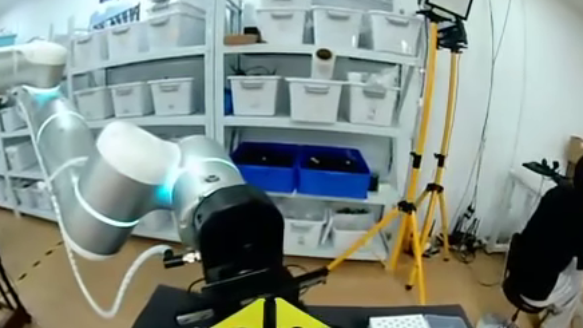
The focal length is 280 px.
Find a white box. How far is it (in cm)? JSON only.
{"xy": [256, 93], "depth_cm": 149.9}
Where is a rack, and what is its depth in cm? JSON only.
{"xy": [214, 54], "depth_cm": 140.9}
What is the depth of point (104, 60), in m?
1.501
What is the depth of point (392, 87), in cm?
130.6
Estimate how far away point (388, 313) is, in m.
0.509
